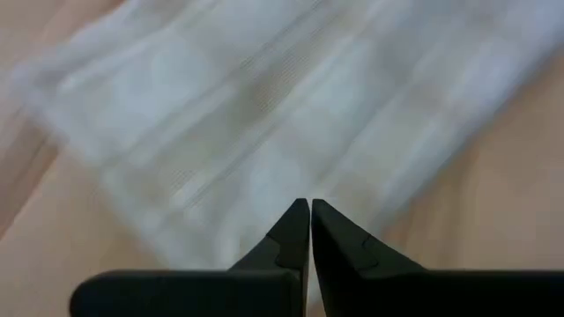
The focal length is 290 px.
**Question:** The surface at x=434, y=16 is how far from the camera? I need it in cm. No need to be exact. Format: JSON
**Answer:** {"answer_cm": 21}

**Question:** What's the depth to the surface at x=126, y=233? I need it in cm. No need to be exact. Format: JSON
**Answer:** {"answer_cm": 15}

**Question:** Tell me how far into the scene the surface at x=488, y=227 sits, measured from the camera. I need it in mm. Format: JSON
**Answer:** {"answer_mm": 176}

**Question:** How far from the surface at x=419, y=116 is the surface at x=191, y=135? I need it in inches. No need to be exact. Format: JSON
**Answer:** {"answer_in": 6}

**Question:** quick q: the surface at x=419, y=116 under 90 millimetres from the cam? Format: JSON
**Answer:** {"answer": false}

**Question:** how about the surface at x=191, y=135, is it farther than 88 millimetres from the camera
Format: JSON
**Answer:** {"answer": true}

